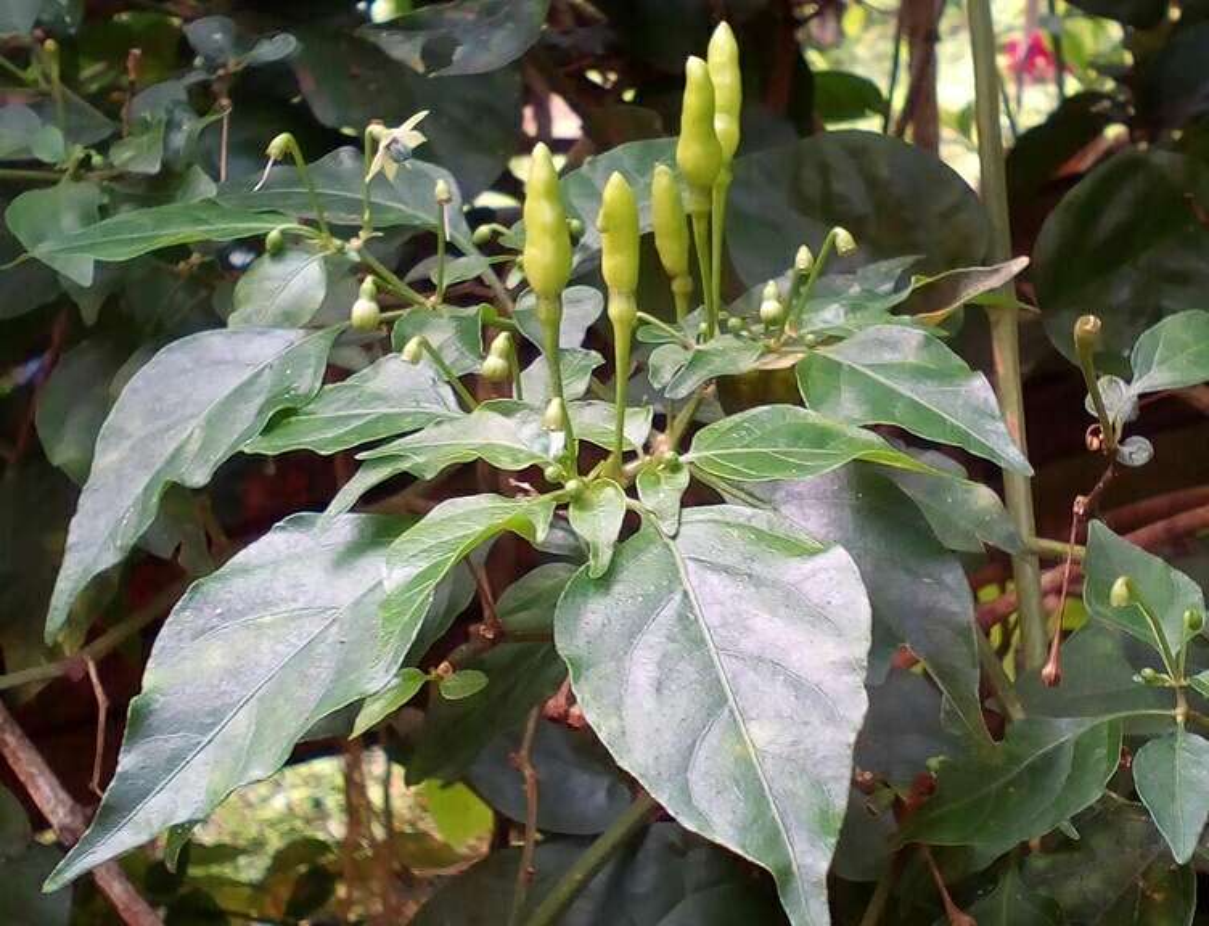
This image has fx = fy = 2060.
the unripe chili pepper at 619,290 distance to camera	344 mm.
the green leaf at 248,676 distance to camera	341 mm.
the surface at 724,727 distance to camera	313 mm.
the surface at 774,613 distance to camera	328 mm.
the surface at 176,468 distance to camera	380 mm.
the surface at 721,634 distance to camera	325 mm.
